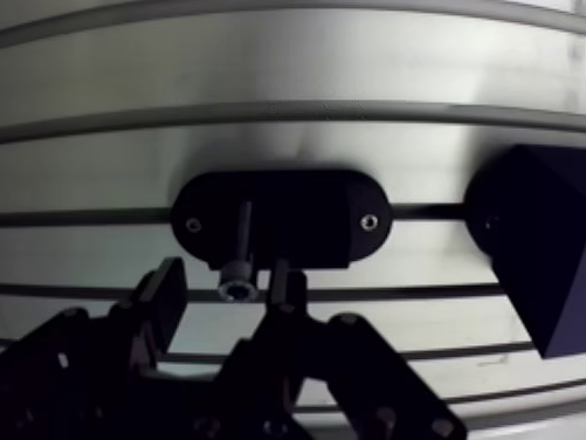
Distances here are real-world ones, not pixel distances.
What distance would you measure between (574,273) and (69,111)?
232 mm

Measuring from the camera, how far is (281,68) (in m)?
0.18

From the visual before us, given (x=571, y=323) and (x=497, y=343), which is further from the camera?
(x=497, y=343)

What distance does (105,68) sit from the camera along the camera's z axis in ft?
0.60

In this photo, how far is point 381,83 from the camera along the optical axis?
185 mm

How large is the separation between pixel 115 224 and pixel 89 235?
0.060ft

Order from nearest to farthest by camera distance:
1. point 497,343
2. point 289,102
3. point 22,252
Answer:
point 289,102
point 22,252
point 497,343

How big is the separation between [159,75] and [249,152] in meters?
0.05

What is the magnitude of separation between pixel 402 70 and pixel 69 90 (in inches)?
6.02

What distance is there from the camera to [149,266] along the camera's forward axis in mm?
232

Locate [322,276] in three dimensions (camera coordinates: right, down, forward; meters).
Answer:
(0.015, 0.030, 0.235)

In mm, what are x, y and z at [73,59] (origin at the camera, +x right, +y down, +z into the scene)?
(-102, -75, 180)

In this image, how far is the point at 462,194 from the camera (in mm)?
210

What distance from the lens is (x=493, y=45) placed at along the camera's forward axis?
0.17 metres

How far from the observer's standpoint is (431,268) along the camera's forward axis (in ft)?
0.76

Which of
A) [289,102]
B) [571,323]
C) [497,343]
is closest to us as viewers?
[571,323]

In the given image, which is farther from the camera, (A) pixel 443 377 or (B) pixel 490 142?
(A) pixel 443 377

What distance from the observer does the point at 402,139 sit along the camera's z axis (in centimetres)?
19.8

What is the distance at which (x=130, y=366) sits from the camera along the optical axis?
10.3 cm

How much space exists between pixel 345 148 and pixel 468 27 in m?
0.08

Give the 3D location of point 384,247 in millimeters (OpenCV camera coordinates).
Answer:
(46, 14, 225)

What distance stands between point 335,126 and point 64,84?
5.08 inches

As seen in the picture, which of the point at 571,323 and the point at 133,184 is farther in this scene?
the point at 133,184
